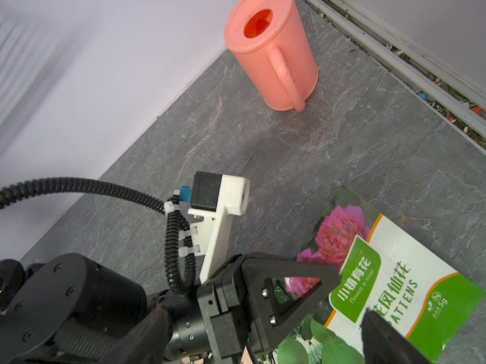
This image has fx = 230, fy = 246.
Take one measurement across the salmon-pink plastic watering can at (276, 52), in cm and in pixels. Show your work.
Actual span ≈ 9.1 cm
Edges: (241, 65), (308, 42)
Span in the image = sqrt((308 - 241)^2 + (65 - 42)^2) = 71 px
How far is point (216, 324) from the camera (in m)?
0.153
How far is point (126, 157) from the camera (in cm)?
54.7
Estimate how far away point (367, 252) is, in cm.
19.4
